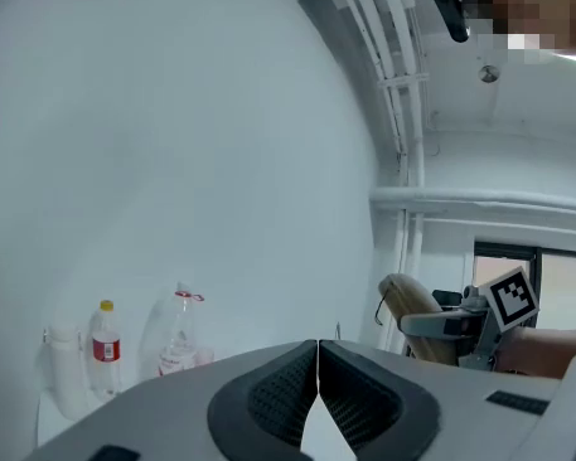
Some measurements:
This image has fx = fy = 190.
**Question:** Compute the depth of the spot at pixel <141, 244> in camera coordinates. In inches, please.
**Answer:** The camera is 16.7 inches from the spot at pixel <141, 244>.

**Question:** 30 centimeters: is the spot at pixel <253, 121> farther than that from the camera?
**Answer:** yes

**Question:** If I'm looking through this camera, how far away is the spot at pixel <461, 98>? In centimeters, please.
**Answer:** Around 147.9 centimeters.

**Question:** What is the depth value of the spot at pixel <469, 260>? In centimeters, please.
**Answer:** 147.6 centimeters, roughly.

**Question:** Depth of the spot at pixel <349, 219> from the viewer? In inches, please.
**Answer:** The spot at pixel <349, 219> sits about 57.5 inches away.

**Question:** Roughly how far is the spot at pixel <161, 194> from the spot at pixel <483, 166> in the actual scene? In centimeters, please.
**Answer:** They're about 277.5 centimeters apart.

